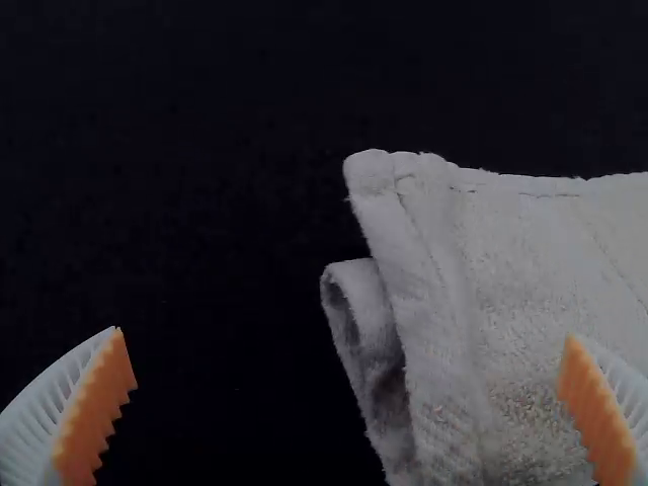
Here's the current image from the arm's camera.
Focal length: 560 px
I want to know how far the point at (421,61) is from the camera. Give it in cm.
21.9
From the camera, how far is the point at (524,98)? Give it in cm.
21.8
Who's farther from the camera here, the point at (49,247) or the point at (570,55)?
point at (570,55)
Camera-to-point at (341,58) range? Give it in cm.
21.3
From where this photo was taken, how far away is the point at (589,80)? Give it in cm.
23.4
From this vantage point, how far off is the point at (555,113)? Give it in cm.
21.7
